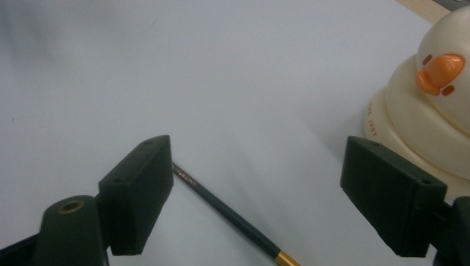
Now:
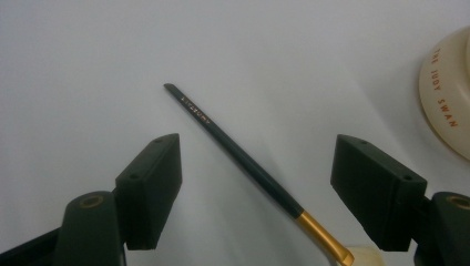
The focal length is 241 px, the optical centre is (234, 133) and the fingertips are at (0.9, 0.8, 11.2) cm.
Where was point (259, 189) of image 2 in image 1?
[241, 236]
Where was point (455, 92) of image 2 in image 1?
[386, 137]
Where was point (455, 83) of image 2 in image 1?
[386, 128]
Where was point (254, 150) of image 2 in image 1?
[236, 205]
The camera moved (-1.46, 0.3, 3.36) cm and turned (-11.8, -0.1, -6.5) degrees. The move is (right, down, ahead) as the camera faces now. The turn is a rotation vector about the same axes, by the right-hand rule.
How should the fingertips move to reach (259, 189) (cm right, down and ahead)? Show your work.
Same point in image 1: (241, 236)
Lens distortion: small
Corrected for the turn = (241, 236) rotated by (11.8, 0.1, 6.5) degrees = (233, 182)
Parallax in x = 233 - 259 = -26 px
Pixels from centre = 233 - 234 = -1 px
Depth = (focal length * move right - pixels from centre * move ahead) / parallax = (241 * (-1.46) - (-1) * 3.36) / (-26) = (-351.86 - (-3.36)) / (-26) = -348.5 / (-26) = 13.4 cm
Right of the camera = (x - centre x) * depth / focal length = (259 - 234) * 13.4 / 241 = 1.4 cm
Down from the camera = (y - centre y) * depth / focal length = (189 - 133) * 13.4 / 241 = 3.1 cm
Offset = (right, down, depth) - fingertips = (1.4, 3.1, 13.4) - (0.9, 0.8, 11.2) = (0.5, 2.3, 2.2) cm
Between the fingers? no
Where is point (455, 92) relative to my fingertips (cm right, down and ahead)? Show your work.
Same point in image 1: (386, 137)
Lens distortion: small
Corrected for the turn = (386, 137) rotated by (11.8, 0.1, 6.5) degrees = (390, 105)
Parallax in x = 390 - 455 = -65 px
Pixels from centre = 390 - 234 = 156 px
Depth = (focal length * move right - pixels from centre * move ahead) / parallax = (241 * (-1.46) - 156 * 3.36) / (-65) = (-351.86 - 524.16) / (-65) = -876.02 / (-65) = 13.5 cm
Right of the camera = (x - centre x) * depth / focal length = (455 - 234) * 13.5 / 241 = 12.4 cm
Down from the camera = (y - centre y) * depth / focal length = (92 - 133) * 13.5 / 241 = -2.3 cm
Offset = (right, down, depth) - fingertips = (12.4, -2.3, 13.5) - (0.9, 0.8, 11.2) = (11.5, -3.1, 2.3) cm
Between the fingers? no
